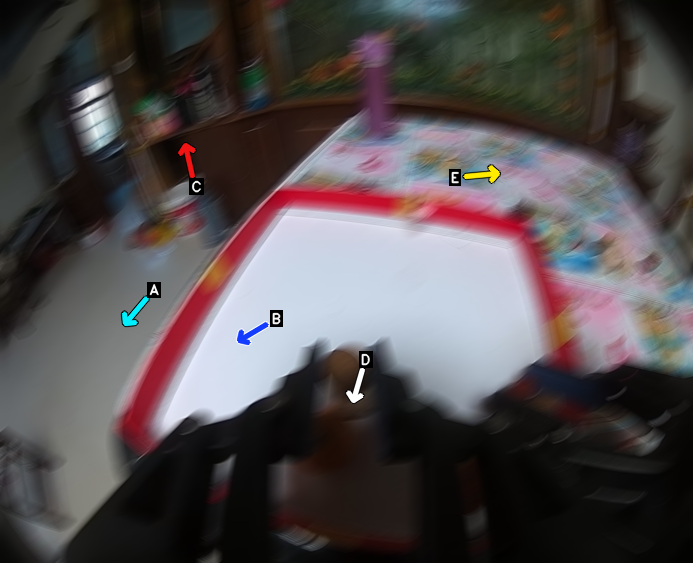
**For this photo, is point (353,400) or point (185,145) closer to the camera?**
Point (353,400), it seems.

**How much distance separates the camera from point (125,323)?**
About 115.0 centimeters from the camera.

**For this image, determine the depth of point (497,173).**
The depth is 35.3 centimeters.

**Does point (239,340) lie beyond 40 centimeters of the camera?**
Nope.

